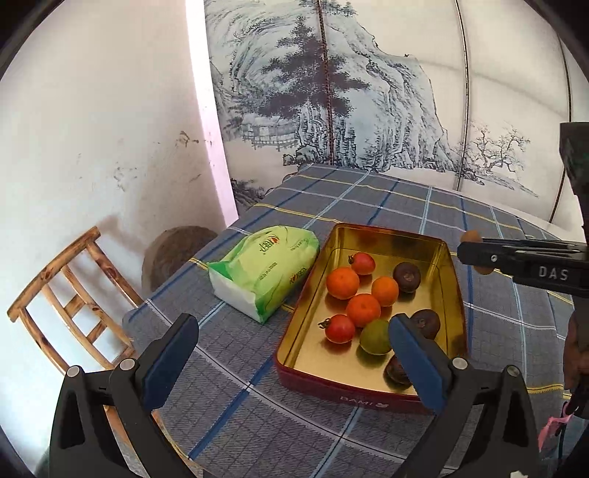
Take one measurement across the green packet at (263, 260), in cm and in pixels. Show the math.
True size ~ 13.4 cm
Edges: (228, 302), (293, 227)
Size in pixels = sqrt((293 - 228)**2 + (302 - 227)**2) = 99 px
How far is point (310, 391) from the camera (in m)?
0.175
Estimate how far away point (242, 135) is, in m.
0.858
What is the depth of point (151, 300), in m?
0.295
